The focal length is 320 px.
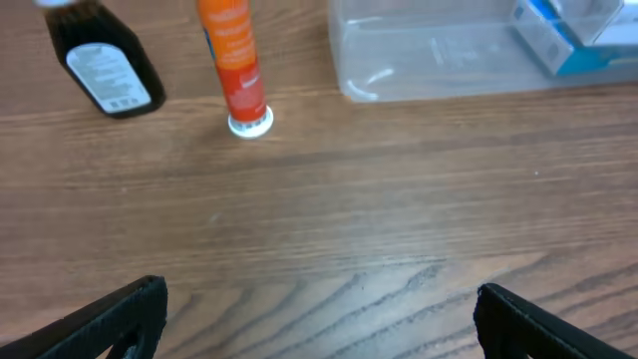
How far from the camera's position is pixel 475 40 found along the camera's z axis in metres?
0.223

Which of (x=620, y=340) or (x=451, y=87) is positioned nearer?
(x=620, y=340)

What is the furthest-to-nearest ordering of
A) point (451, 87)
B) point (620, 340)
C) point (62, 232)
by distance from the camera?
point (451, 87)
point (62, 232)
point (620, 340)

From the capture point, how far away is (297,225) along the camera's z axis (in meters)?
0.206

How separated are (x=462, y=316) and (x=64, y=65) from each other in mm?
292

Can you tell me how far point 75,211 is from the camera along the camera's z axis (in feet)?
0.706

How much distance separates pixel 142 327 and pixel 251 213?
0.129 metres

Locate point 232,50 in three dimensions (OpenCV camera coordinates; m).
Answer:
(-0.050, -0.075, 0.185)

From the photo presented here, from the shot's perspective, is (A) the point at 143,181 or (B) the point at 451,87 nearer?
(A) the point at 143,181

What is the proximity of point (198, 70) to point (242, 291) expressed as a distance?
0.202m

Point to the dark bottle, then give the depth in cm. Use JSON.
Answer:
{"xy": [100, 69], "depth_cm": 21.9}

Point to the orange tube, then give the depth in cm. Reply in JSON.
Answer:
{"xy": [232, 60], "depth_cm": 19.1}

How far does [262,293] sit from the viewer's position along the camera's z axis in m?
0.184

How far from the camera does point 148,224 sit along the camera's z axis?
0.209 metres

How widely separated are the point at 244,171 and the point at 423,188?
0.406ft

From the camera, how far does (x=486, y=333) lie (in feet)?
0.293

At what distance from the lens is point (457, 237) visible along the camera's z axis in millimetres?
199

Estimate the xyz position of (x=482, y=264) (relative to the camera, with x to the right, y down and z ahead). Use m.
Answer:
(0.096, 0.050, 0.190)

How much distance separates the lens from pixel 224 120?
0.256m
